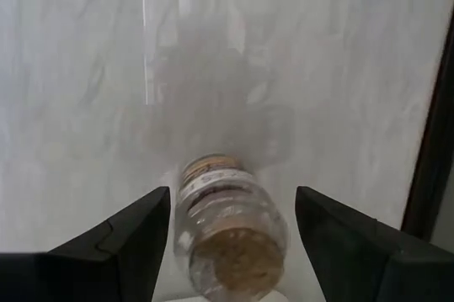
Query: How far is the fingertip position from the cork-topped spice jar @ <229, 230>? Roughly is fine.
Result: 0.03 m.
